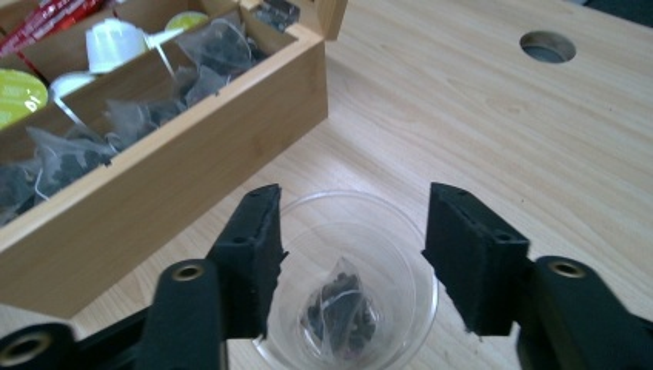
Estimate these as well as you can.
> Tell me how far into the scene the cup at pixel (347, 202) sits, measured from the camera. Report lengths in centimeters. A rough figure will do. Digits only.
24
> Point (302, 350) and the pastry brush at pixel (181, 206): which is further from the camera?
not in frame
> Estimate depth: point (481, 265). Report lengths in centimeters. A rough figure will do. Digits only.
7
